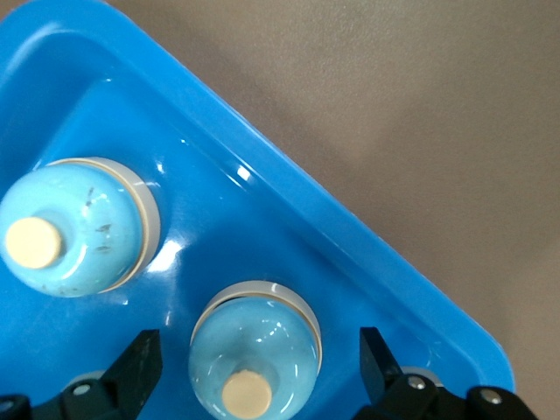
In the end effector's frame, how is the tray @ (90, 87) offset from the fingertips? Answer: 3.1 inches left, 4.6 inches up, 0.3 inches forward
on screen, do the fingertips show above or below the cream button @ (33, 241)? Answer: Below
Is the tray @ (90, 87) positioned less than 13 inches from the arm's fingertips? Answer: Yes
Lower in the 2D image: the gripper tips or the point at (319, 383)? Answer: The point at (319, 383)
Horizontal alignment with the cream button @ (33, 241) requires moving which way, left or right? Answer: Left
